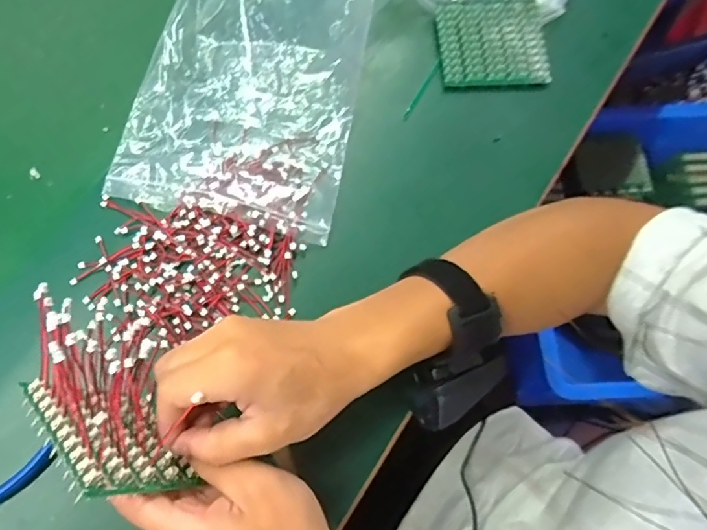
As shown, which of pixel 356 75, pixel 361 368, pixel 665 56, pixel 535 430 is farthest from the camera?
pixel 665 56

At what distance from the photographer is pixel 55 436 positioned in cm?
22.9

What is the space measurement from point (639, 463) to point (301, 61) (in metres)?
0.386

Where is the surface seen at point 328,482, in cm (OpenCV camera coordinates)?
(-2.2, 17.5, 40.5)

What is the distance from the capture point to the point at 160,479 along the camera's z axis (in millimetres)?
258

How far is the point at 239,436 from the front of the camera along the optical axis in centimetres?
26.0

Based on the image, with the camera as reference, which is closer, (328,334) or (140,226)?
(328,334)

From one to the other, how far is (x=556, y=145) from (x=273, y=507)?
1.211 feet

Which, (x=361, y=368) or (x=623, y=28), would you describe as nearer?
(x=361, y=368)

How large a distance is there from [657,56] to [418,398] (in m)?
1.059

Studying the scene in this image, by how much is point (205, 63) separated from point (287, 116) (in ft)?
0.276

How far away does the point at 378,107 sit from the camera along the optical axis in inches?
17.36

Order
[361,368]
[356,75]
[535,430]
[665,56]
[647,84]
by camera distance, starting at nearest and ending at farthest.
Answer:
[361,368] → [356,75] → [535,430] → [647,84] → [665,56]

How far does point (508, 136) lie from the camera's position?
1.497ft

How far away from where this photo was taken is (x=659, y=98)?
103.4 cm

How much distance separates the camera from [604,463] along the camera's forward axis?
0.385m

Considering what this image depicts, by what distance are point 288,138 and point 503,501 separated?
36.4 cm

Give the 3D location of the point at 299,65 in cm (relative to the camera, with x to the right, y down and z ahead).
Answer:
(-5.0, -16.9, 44.5)

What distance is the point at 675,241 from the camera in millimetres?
345

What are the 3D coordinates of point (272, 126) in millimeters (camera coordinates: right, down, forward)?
(-69, -113, 421)

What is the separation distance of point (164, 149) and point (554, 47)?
1.113 ft

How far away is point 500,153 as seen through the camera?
17.98 inches

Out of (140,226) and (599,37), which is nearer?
(140,226)
